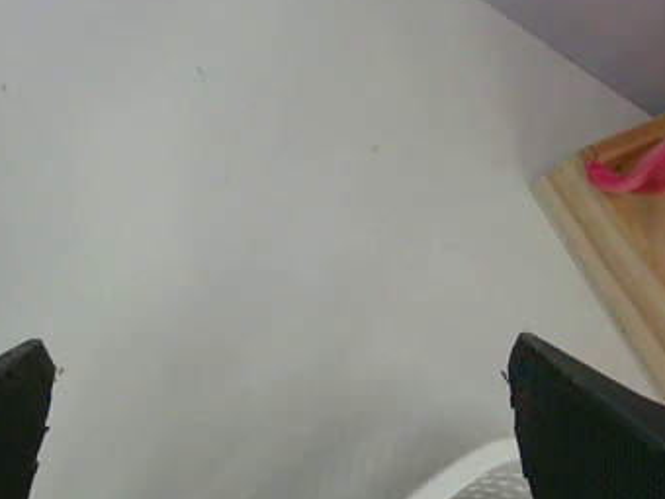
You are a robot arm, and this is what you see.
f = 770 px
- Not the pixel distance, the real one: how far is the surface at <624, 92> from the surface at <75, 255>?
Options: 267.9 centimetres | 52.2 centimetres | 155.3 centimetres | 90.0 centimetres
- 52.2 centimetres
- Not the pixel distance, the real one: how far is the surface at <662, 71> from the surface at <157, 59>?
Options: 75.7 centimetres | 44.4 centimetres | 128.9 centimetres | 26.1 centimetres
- 44.4 centimetres
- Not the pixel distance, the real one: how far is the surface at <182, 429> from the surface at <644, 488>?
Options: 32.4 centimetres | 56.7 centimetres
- 32.4 centimetres
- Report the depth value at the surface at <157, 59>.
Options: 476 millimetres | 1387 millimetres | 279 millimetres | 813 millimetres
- 476 millimetres
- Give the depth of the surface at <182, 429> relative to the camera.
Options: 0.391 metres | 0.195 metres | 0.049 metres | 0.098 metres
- 0.391 metres
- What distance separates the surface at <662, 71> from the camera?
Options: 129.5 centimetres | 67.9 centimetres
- 67.9 centimetres
